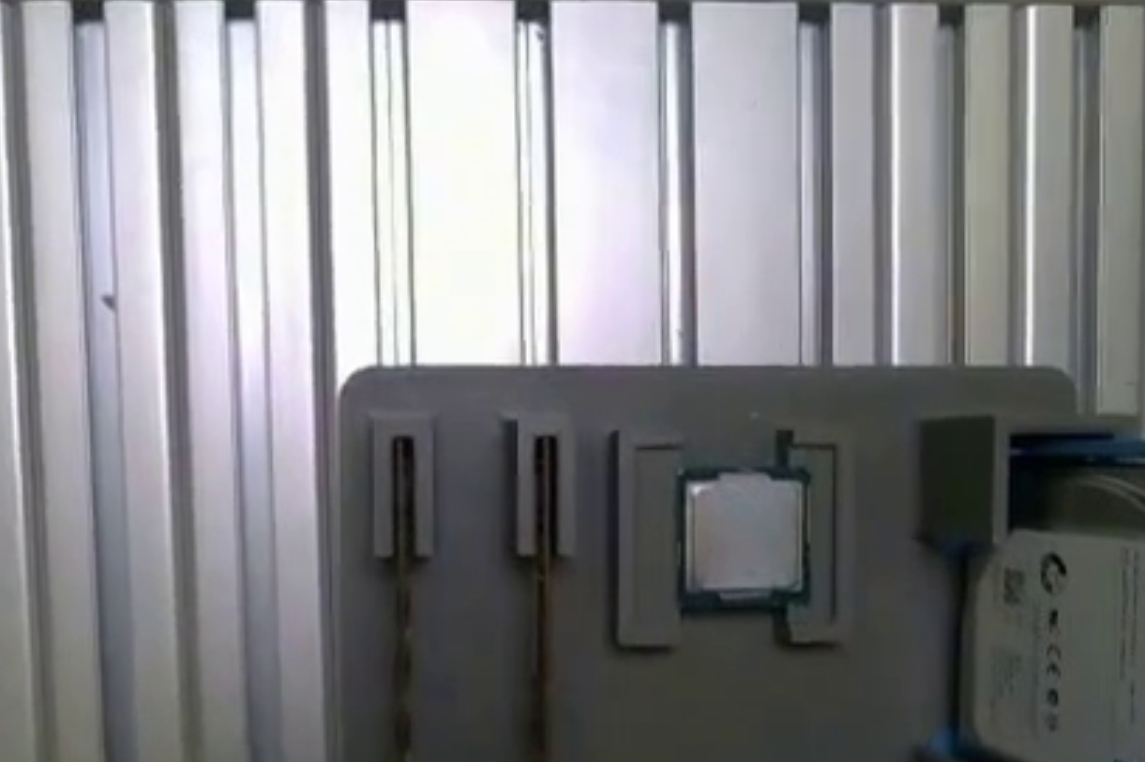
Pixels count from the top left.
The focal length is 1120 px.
The square silver processor seen at (741, 518): how wide? [mm] Leave out the unit.
=> 32
Work out how far the square silver processor seen at (741, 518) is from the camera's viewpoint. [mm] Leave out the unit.
=> 292
